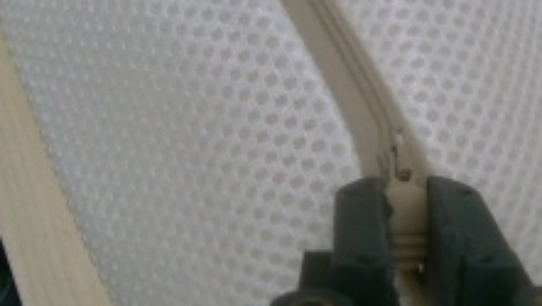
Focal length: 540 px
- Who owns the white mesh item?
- I can't tell from the photo who owns it.
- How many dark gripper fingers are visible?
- There are two dark gripper fingers.
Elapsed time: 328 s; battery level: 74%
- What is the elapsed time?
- The elapsed time is 328 s.
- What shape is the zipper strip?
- It is a long, narrow strip with a gentle curve.
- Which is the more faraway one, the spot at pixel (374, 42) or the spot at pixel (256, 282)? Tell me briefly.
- That's the spot at pixel (374, 42).
